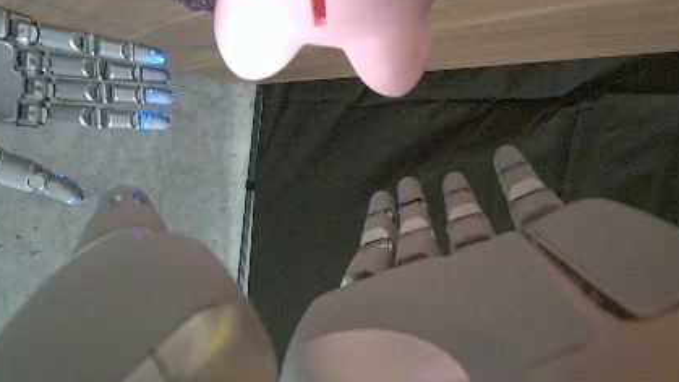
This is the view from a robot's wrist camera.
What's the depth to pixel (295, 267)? 35.9 inches
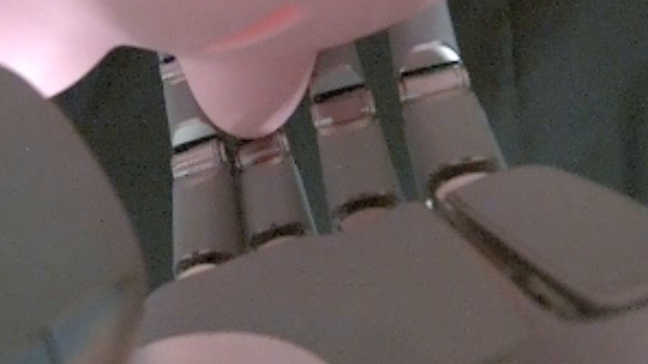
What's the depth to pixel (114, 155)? 33.1 inches
